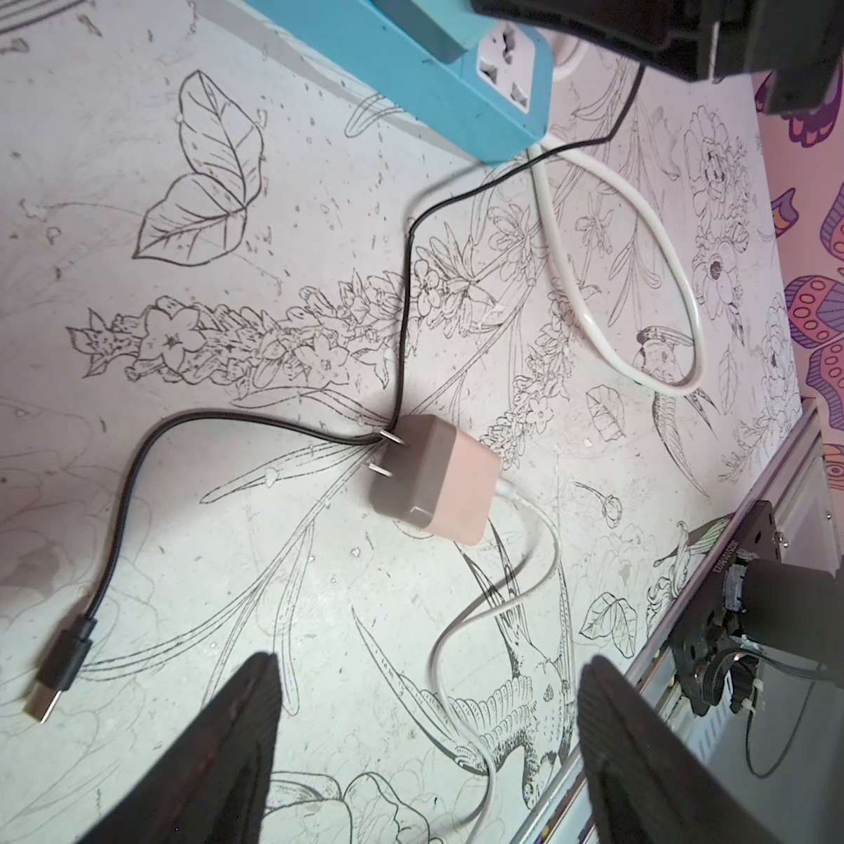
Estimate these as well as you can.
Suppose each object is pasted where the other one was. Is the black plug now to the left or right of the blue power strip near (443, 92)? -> Right.
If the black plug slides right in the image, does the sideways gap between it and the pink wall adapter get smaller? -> Yes.
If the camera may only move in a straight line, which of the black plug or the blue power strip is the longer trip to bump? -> The blue power strip.
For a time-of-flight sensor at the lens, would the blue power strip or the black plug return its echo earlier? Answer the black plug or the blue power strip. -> The black plug.
